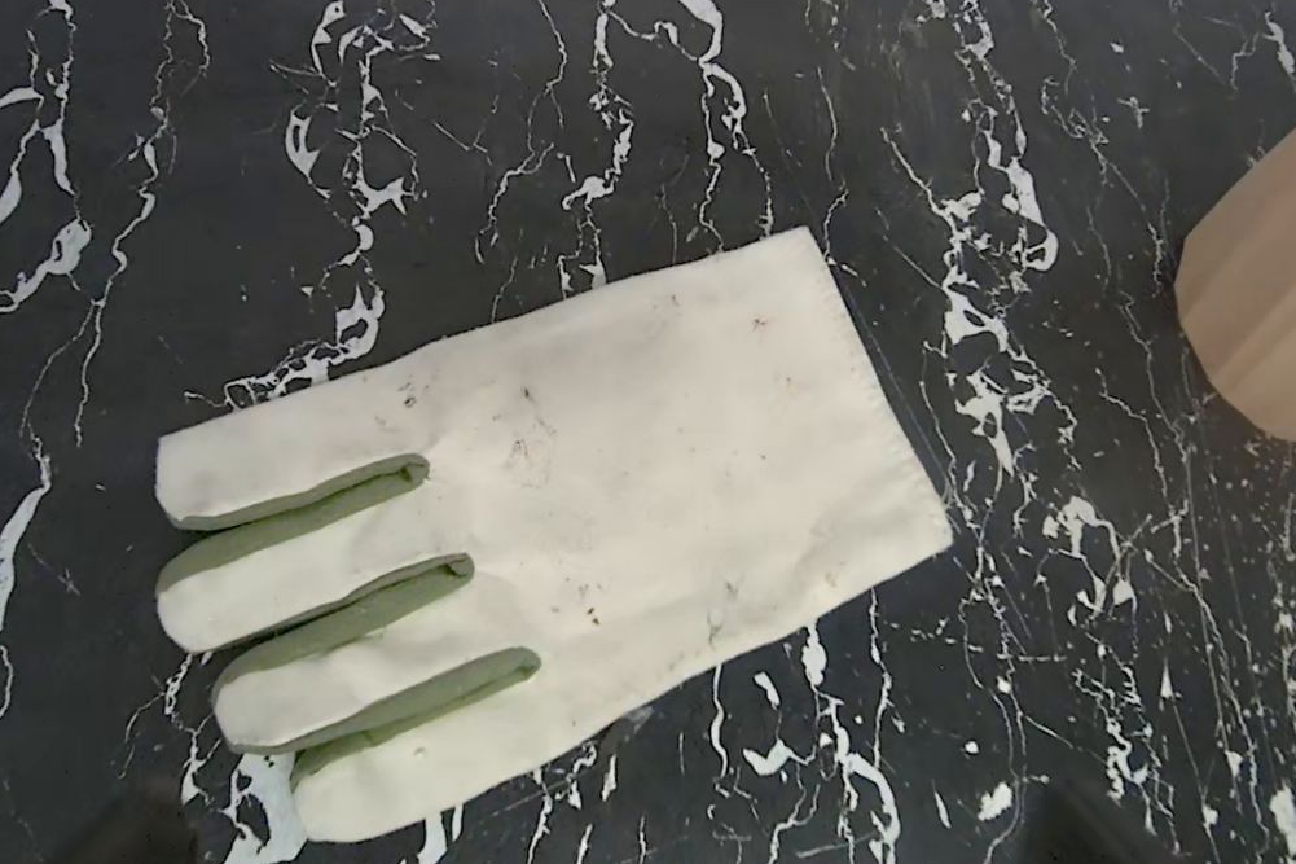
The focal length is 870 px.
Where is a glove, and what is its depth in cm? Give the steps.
Pixel: (557, 520)
Edge pixels: (235, 658), (866, 353)
Apparent size = √((866 − 235)² + (658 − 353)²) = 701 px
Actual size ≈ 24.0 cm
Depth = focal length × actual size ÷ apparent size = 870 × 24.0 ÷ 701 = 29.8 cm
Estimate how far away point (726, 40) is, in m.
0.39
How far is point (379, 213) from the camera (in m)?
0.34
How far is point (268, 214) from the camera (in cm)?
32.8
